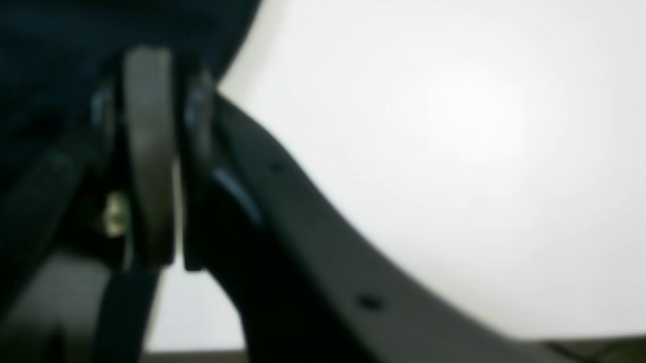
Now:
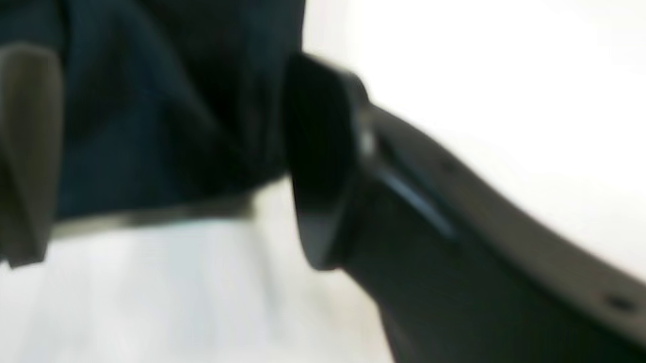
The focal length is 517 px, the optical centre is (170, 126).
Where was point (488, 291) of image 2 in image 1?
on the gripper
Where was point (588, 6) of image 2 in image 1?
out of view
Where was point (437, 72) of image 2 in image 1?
out of view
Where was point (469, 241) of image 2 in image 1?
on the gripper
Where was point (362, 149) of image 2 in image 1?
on the gripper
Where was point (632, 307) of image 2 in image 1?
on the gripper
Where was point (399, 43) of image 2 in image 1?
out of view
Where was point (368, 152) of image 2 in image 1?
on the gripper
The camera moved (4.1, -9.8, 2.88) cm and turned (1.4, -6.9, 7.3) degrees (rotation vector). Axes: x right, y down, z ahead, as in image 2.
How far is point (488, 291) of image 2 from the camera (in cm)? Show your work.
Same point in image 1: it moves with the camera, so can't triangulate
Depth ≈ 6.1 cm
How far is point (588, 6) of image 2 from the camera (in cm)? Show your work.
Same point in image 1: out of view, so can't triangulate
Depth ≈ 15.4 cm
